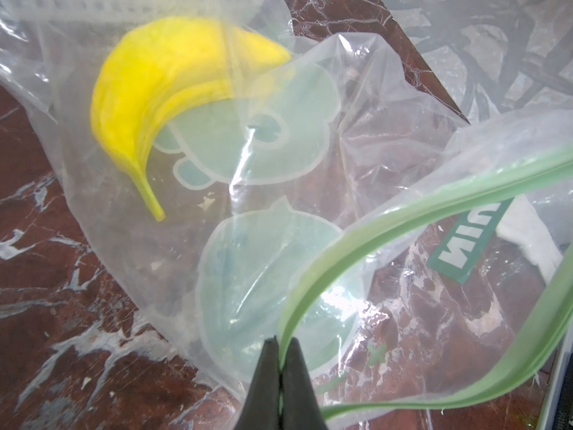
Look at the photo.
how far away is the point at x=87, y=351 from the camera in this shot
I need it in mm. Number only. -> 124
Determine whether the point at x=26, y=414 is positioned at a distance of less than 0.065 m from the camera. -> no
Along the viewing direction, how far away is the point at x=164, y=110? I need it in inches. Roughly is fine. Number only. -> 6
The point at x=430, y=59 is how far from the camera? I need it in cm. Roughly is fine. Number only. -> 45
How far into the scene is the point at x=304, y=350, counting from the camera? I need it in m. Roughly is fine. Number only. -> 0.17
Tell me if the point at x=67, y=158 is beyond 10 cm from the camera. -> yes
